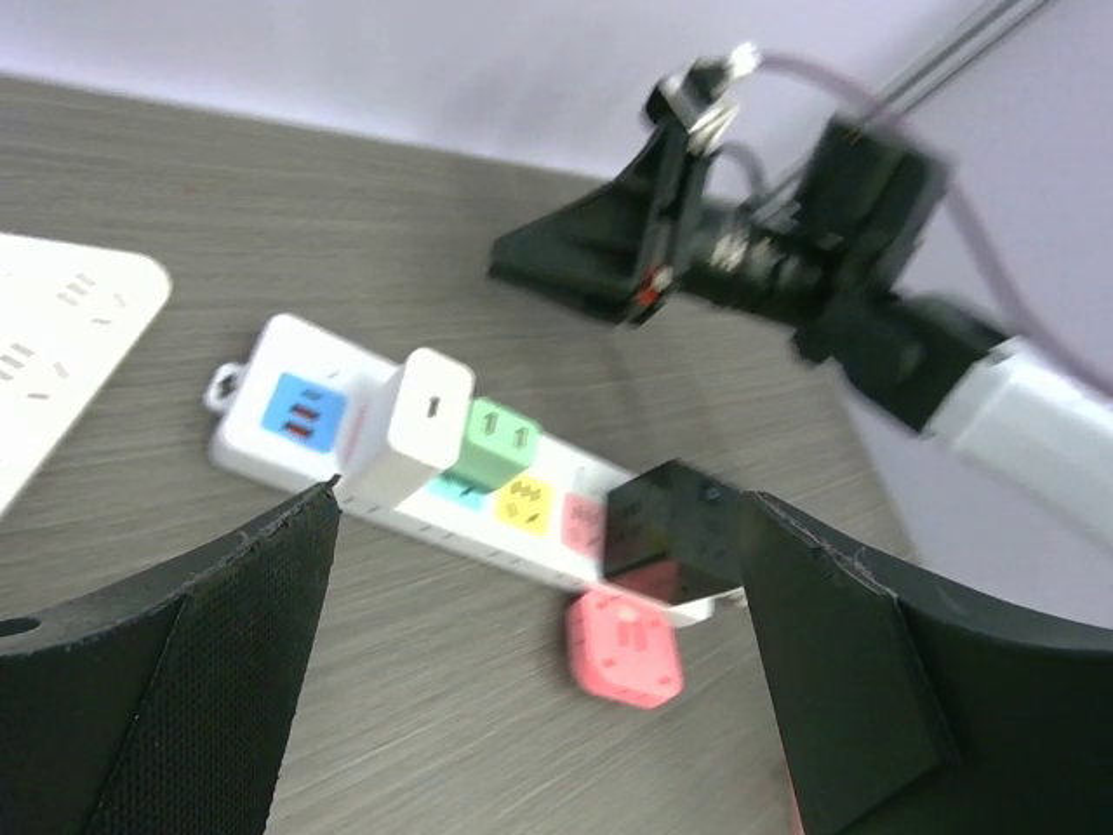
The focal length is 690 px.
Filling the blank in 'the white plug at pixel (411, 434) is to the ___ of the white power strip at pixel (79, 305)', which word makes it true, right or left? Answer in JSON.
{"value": "right"}
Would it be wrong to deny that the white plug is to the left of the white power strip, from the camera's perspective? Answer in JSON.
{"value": "no"}
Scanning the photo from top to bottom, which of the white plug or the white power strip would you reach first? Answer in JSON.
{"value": "the white power strip"}
